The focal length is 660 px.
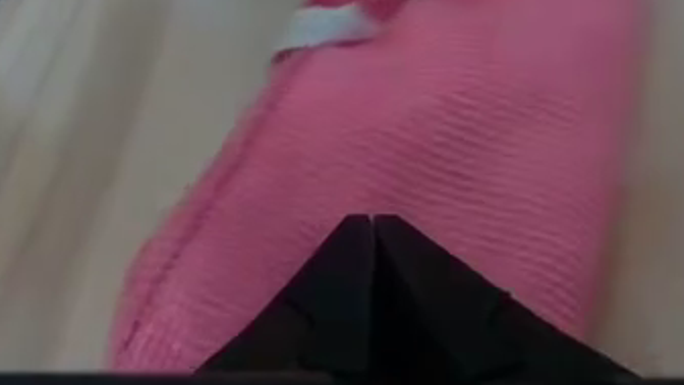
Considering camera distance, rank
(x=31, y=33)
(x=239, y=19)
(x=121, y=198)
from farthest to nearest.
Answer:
(x=31, y=33)
(x=239, y=19)
(x=121, y=198)

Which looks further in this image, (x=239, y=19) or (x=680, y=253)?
(x=239, y=19)

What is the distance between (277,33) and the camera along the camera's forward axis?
0.207 m

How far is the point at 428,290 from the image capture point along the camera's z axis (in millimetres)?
78

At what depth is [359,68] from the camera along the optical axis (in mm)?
137

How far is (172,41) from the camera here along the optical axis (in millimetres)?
225

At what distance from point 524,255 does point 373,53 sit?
5.3cm

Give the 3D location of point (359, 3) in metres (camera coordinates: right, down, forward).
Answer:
(0.004, -0.045, 0.153)

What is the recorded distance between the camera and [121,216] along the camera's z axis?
7.29 inches

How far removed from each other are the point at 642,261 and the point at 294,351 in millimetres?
90

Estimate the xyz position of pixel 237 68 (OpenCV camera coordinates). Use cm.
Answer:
(-3.3, -3.9, 20.4)

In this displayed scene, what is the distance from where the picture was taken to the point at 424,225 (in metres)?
0.119

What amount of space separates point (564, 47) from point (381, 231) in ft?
0.209

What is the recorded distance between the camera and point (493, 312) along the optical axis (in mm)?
73

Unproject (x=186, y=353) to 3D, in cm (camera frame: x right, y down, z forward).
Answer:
(-2.7, 2.7, 11.4)

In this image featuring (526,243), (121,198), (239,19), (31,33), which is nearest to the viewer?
(526,243)

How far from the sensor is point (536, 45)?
0.135m

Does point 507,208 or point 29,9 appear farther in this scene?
point 29,9

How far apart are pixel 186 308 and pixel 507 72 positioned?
0.250 feet

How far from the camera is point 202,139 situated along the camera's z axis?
191mm

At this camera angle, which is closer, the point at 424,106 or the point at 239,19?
the point at 424,106

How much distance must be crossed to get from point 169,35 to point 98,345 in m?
0.113

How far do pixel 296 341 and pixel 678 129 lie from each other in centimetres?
11.1
